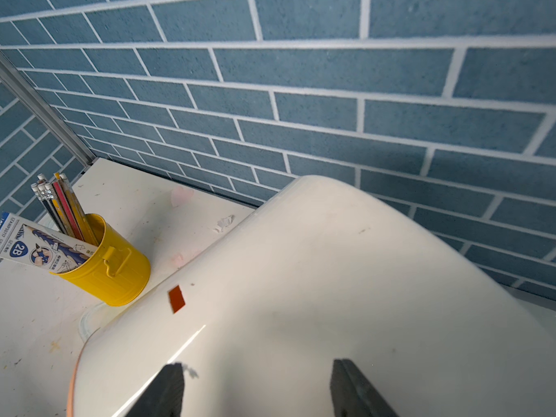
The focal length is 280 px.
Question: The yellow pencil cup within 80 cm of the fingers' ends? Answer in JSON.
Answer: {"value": true}

